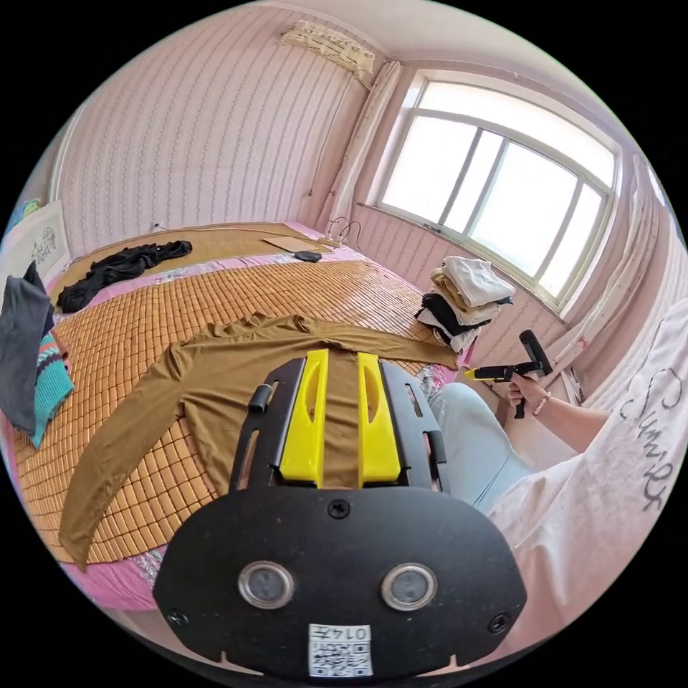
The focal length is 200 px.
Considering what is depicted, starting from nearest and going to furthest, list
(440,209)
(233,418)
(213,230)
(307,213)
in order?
(233,418) → (213,230) → (440,209) → (307,213)

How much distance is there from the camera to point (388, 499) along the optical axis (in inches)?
1.87

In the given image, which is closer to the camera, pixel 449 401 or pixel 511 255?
pixel 449 401

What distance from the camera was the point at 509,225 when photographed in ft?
3.958

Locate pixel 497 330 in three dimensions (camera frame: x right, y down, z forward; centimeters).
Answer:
(130.8, -18.0, 146.2)

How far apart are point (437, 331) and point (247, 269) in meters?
0.942

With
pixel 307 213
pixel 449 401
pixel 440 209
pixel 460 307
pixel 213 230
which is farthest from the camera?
pixel 307 213

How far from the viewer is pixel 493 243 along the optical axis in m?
1.381

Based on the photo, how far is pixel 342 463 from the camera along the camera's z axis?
377 mm

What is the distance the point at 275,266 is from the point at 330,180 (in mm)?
1729

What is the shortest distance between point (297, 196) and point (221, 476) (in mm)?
2397

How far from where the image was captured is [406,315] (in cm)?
94.5

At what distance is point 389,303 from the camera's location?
39.22 inches

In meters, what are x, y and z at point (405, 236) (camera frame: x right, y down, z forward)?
(0.579, -1.138, 1.772)

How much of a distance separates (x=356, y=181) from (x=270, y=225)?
1126 mm

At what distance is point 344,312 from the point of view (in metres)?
0.805

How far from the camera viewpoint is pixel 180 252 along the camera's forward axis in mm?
810

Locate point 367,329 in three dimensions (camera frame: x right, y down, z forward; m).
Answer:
(0.076, -0.084, 0.754)

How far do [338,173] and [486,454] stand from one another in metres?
2.623

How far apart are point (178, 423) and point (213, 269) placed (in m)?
0.774

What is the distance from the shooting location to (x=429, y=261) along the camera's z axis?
1.705 meters

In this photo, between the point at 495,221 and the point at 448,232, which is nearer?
the point at 495,221

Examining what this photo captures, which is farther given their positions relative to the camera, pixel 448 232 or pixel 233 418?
pixel 448 232
